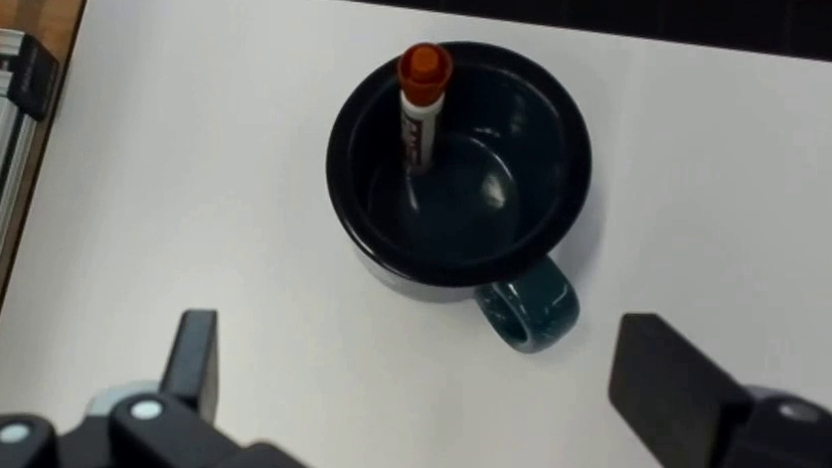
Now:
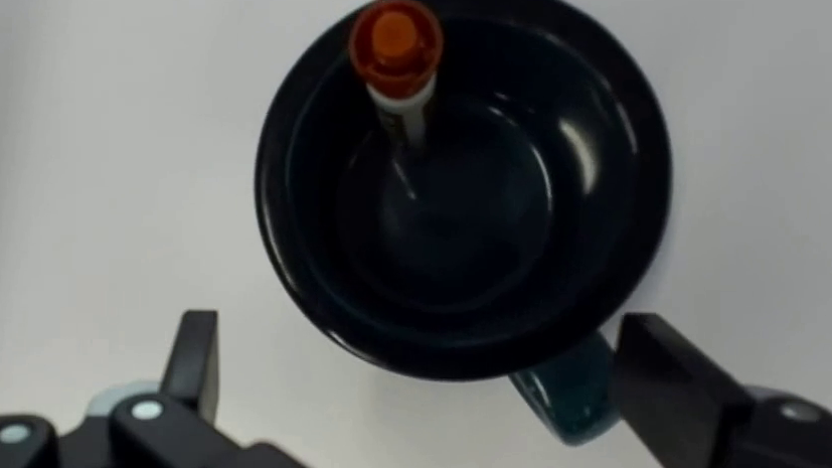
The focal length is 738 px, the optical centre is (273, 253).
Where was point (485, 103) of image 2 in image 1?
[467, 135]
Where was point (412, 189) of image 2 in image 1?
[420, 198]
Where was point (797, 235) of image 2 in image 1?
[690, 230]
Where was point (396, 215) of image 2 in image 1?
[409, 216]
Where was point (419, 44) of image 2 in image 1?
[438, 66]
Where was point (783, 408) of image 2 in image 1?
on the gripper
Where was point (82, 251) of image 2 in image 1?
[171, 249]
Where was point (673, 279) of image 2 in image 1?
[607, 262]
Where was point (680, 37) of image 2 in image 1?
[601, 98]
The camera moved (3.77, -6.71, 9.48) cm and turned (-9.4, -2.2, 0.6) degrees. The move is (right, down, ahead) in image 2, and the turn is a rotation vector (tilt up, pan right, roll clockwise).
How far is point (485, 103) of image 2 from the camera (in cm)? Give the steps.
In image 1: (467, 135)
Lens distortion: small
With the camera's turn undone = (467, 135) rotated by (9.4, 2.2, -0.6) degrees = (505, 2)
Parallax in y = 2 - 103 = -101 px
Pixels from centre = 2 - 253 = -251 px
Depth = (focal length × move down - pixels from centre × move ahead) / parallax = (738 × (-6.71) - (-251) × 9.48) / (-101) = (-4951.98 - (-2379.48)) / (-101) = -2572.5 / (-101) = 25.5 cm
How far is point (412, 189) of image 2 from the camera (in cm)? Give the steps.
In image 1: (420, 198)
Lens distortion: small
With the camera's turn undone = (420, 198) rotated by (9.4, 2.2, -0.6) degrees = (453, 71)
Parallax in y = 71 - 189 = -118 px
Pixels from centre = 71 - 253 = -182 px
Depth = (focal length × move down - pixels from centre × move ahead) / parallax = (738 × (-6.71) - (-182) × 9.48) / (-118) = (-4951.98 - (-1725.36)) / (-118) = -3226.62 / (-118) = 27.3 cm
